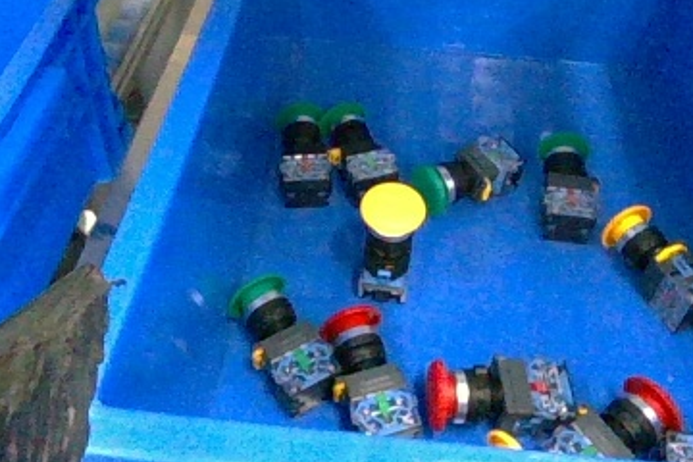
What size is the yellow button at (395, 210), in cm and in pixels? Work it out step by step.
Real span ≈ 4.2 cm
Edge pixels: (360, 210), (426, 210)
Apparent span = 426 - 360 = 66 px
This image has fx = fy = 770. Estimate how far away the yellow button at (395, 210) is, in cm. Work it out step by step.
Depth = focal length × real span / apparent span = 770 × 4.2 / 66 = 49.0 cm
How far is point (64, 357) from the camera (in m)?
0.09
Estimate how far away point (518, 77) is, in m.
0.72
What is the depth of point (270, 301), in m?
0.47
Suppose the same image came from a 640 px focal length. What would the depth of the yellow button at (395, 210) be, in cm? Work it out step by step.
Depth = focal length × real span / apparent span = 640 × 4.2 / 66 = 40.7 cm
